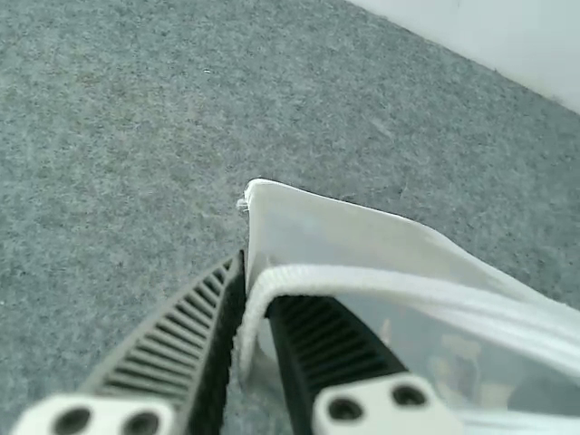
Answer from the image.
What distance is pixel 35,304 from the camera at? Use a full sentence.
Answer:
Pixel 35,304 lies at roughly 232mm from the camera.
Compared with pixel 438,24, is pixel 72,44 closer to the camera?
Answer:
yes
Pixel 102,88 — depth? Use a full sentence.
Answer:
From where the picture was taken, pixel 102,88 is about 282mm away.
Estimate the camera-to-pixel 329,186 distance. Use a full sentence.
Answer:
Pixel 329,186 has a depth from the camera of 293mm.
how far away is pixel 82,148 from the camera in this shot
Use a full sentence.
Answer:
From where the picture was taken, pixel 82,148 is about 265mm away.
